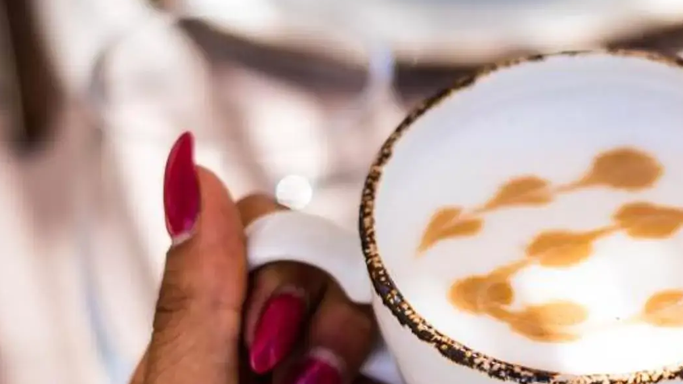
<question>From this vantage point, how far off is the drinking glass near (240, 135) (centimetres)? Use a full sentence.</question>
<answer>Relative to the camera, the drinking glass near (240, 135) sits at a depth of 84.4 centimetres.</answer>
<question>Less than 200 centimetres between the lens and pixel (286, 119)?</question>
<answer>Yes</answer>
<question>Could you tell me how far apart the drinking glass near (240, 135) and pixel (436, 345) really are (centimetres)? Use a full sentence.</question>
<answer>A straight line from the drinking glass near (240, 135) to pixel (436, 345) would be 19.5 centimetres long.</answer>
